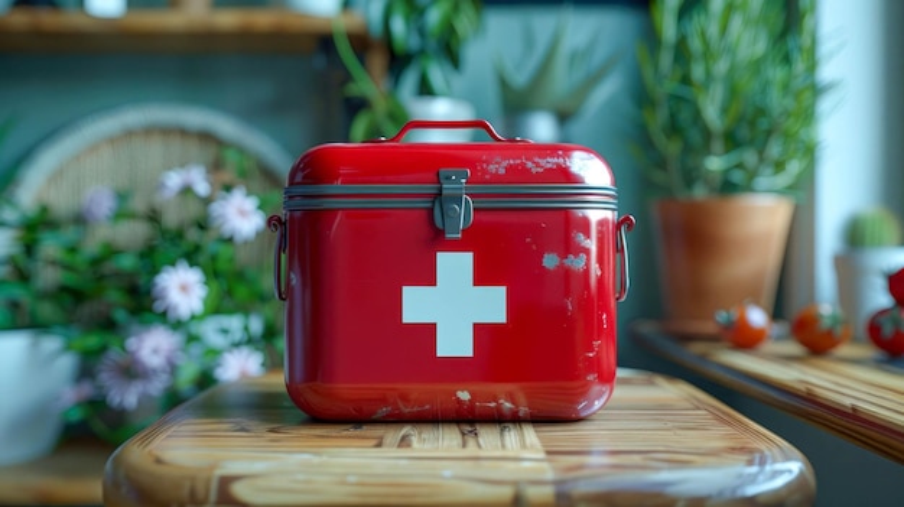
i need the depth for the metal latch
[m] Use a full sentence.
Looking through the camera, the metal latch is about 0.88 m away.

What's the camera depth reading for the red first aid kit? [m] Use a full sentence.
In camera coordinates, the red first aid kit has a depth of 0.89 m.

Depth comparison between the white ceramic pot at pixel [439, 113] and the kit lid: which is farther? Use a full sentence.
Of the white ceramic pot at pixel [439, 113] and the kit lid, the one with the larger depth is the white ceramic pot.

depth from camera for the terracotta pot at pixel [719, 253]
[m] Use a full sentence.
The depth of the terracotta pot at pixel [719, 253] is 1.36 m.

Please compute the straight-line distance between the terracotta pot at pixel [719, 253] and the metal latch at pixel [452, 202]. [m] Use a full sentence.
The vector from the terracotta pot at pixel [719, 253] to the metal latch at pixel [452, 202] has a length of 0.56 m.

Could you estimate how far pixel [62, 155] is from the camera? [m] Use a full sentence.
The camera is separated from pixel [62, 155] by 1.54 m.

